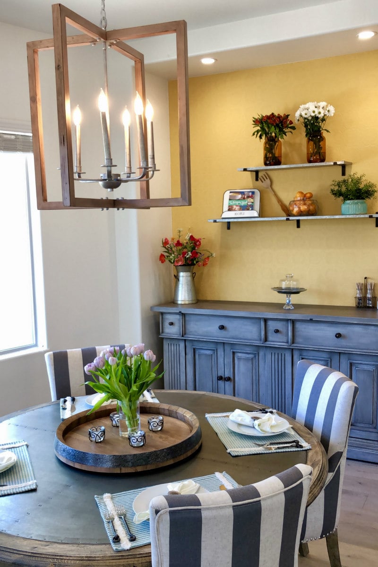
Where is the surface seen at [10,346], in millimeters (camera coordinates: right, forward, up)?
(-1182, 3553, -415)

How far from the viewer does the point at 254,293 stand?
4141mm

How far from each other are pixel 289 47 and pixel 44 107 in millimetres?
1668

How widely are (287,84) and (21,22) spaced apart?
72.6 inches

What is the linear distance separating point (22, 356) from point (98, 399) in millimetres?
1348

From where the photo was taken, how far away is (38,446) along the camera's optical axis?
1960mm

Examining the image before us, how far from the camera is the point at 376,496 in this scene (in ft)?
9.65

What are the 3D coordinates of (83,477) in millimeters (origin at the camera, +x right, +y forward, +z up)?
(-335, 1702, -617)

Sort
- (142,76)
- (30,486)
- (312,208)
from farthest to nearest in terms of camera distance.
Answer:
(312,208), (142,76), (30,486)

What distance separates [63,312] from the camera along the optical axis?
12.4 ft

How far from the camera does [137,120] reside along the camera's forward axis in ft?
5.62

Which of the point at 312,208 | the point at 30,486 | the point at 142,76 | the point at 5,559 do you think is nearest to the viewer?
the point at 5,559

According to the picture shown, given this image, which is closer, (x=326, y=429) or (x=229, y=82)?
(x=326, y=429)

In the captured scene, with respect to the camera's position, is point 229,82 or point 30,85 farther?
point 229,82

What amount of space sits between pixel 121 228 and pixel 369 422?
2.20m

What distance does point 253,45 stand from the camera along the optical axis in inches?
137

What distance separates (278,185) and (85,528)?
3047 millimetres

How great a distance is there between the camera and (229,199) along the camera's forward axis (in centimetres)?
407

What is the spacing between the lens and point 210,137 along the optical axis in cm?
419

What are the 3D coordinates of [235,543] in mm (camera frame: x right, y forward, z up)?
(101, 1175, -569)

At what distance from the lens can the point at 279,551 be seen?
125cm

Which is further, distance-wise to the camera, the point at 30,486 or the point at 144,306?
the point at 144,306

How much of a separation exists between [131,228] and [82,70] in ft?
3.86
